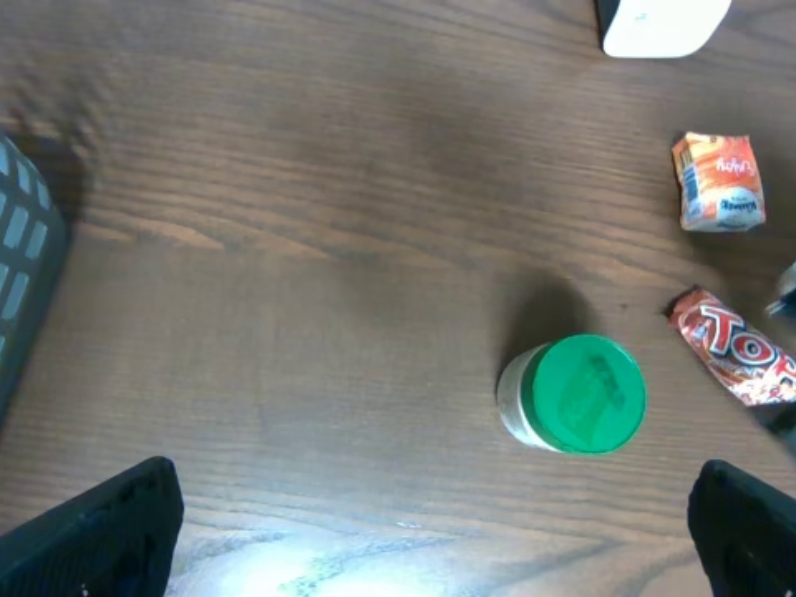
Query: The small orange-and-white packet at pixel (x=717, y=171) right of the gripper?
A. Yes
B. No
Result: A
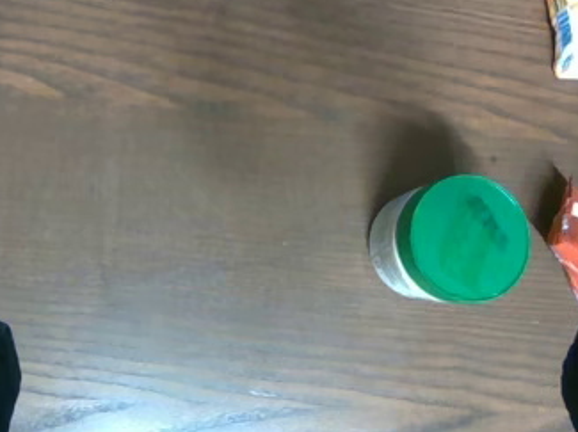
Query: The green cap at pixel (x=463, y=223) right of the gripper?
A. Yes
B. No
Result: A
